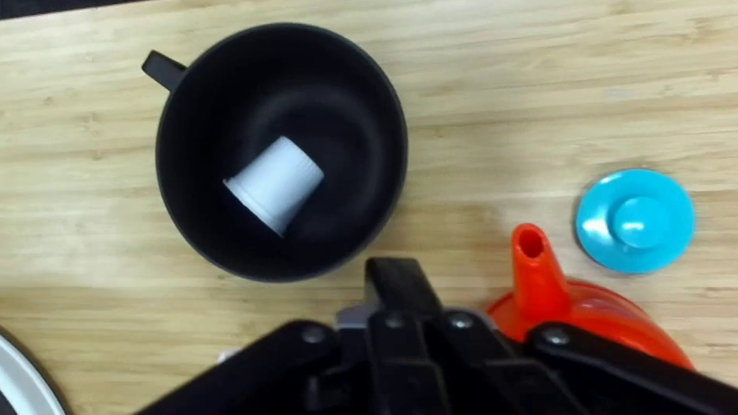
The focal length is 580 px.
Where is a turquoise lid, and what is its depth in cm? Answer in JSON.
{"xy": [636, 221], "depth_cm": 30.5}
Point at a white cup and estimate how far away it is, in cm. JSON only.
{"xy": [277, 183], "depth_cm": 33.2}
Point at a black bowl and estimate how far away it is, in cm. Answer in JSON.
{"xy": [332, 98], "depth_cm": 35.5}
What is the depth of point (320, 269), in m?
0.29
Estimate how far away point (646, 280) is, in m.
0.33
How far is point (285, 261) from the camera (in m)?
0.32
